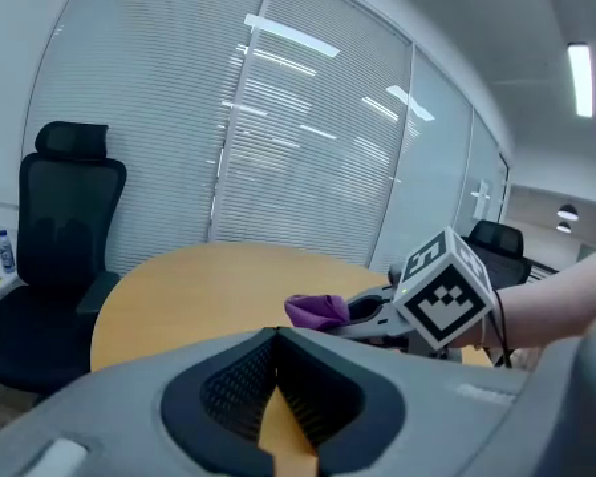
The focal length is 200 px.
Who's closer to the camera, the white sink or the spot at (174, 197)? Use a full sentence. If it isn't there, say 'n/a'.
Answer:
n/a
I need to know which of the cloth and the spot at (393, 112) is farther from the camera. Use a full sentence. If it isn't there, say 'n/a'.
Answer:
Checking the cloth against the spot at (393, 112), the farther from the camera turns out to be the spot at (393, 112).
